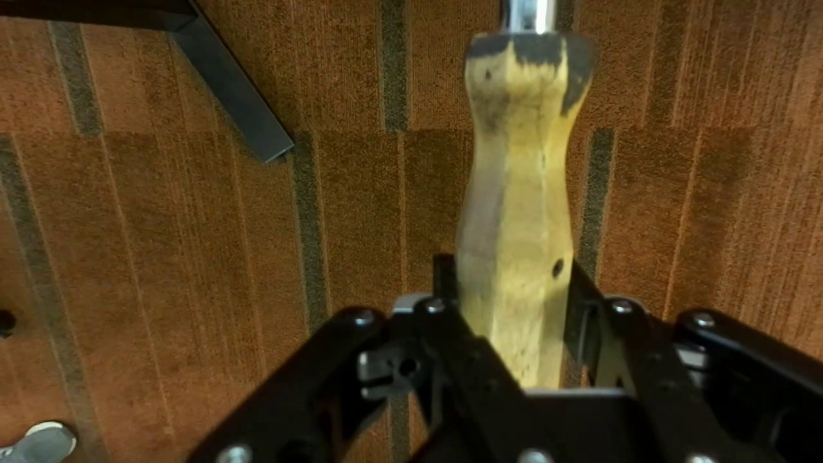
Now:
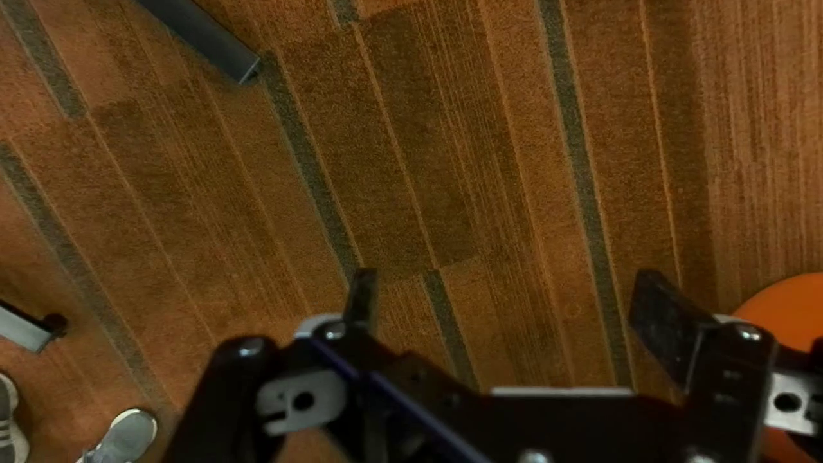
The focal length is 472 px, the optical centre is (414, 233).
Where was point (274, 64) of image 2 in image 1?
[307, 145]
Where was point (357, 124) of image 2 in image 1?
[372, 225]
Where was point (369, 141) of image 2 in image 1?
[378, 244]
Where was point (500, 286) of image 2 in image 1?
hidden
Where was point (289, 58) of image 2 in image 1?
[324, 144]
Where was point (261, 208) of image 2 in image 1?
[249, 274]
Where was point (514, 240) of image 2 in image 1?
hidden
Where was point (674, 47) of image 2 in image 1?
[706, 247]
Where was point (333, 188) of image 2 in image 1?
[328, 276]
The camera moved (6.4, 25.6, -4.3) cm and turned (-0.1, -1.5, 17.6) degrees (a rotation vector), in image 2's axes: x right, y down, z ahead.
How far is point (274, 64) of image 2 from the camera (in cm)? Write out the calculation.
Same point in image 1: (307, 145)
Lens distortion: small
With the camera's turn undone = (307, 145) rotated by (0.1, 1.5, -17.6) degrees = (298, 179)
Parallax in y = 179 − 64 = 115 px
Pixels from centre = 179 − 233 = -54 px
Depth = (focal length × move down − pixels from centre × move ahead) / parallax = (472 × 25.6 − (-54) × (-4.3)) / 115 = (12083.2 − 232.2) / 115 = 11851 / 115 = 103.1 cm
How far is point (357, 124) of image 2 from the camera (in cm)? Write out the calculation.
Same point in image 1: (372, 225)
Lens distortion: small
With the camera's turn undone = (372, 225) rotated by (0.1, 1.5, -17.6) degrees = (384, 235)
Parallax in y = 235 − 124 = 111 px
Pixels from centre = 235 − 233 = 2 px
Depth = (focal length × move down − pixels from centre × move ahead) / parallax = (472 × 25.6 − 2 × (-4.3)) / 111 = (12083.2 − (-8.6)) / 111 = 12091.8 / 111 = 108.9 cm
